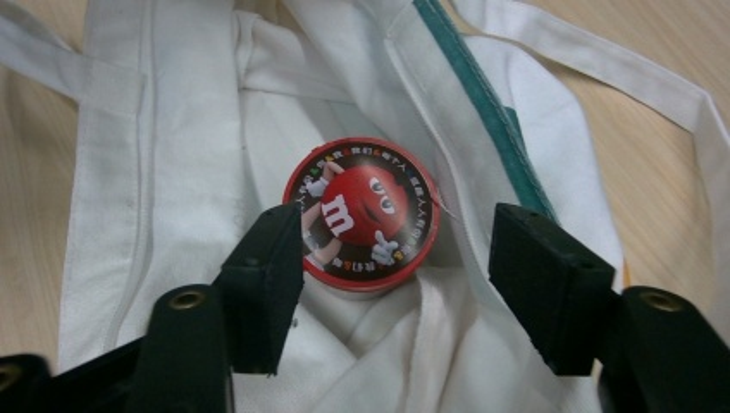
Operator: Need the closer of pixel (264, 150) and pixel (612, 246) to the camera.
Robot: Closer: pixel (612, 246)
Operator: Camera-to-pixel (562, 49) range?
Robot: It's roughly 254 mm from the lens.
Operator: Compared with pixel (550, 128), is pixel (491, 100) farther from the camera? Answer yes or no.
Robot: no
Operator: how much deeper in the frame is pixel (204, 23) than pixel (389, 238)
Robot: 75 mm.
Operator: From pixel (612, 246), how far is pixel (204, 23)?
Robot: Roughly 255 mm in a straight line.
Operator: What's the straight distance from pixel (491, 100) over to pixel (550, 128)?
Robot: I'd say 77 mm.
